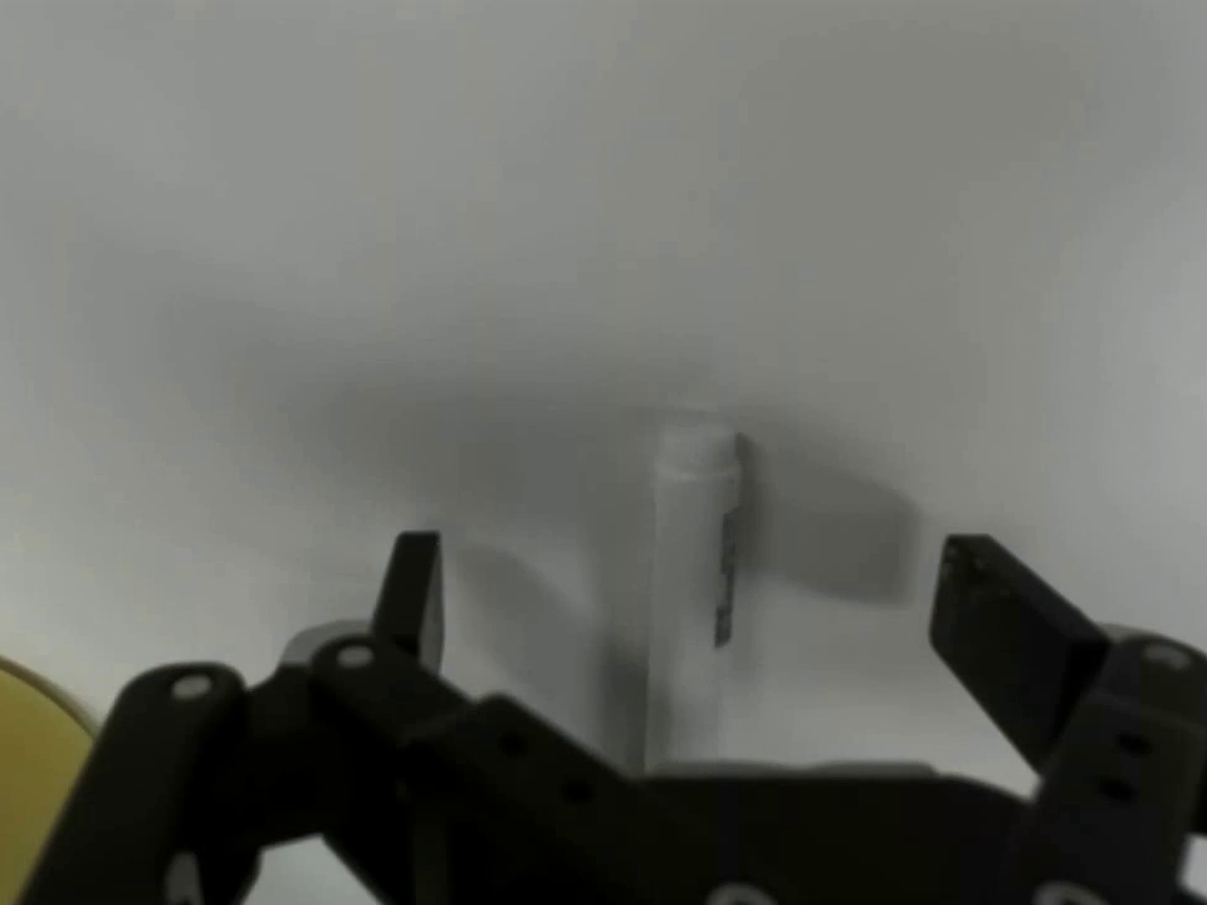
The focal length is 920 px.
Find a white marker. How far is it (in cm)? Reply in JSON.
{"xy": [698, 456], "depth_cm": 16.6}
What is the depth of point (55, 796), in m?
0.17
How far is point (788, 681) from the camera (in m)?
0.18
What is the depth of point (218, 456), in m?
0.17
